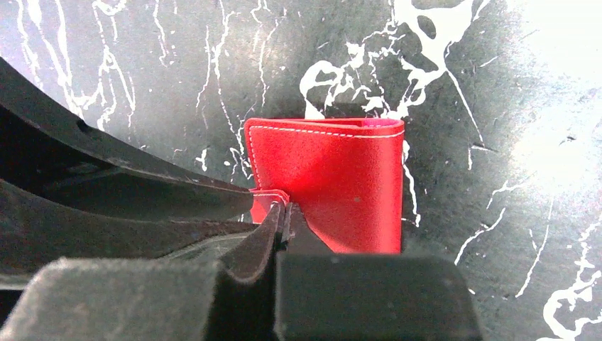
Operator: Compute the depth of pixel (486, 290) in camera coordinates. Use mm.
Robot: 149 mm
Operator: I want to know how far pixel (138, 227) is from the camera. Use mm.
Robot: 90 mm
Operator: Depth estimate for pixel (317, 101), please. Use mm.
Robot: 146 mm
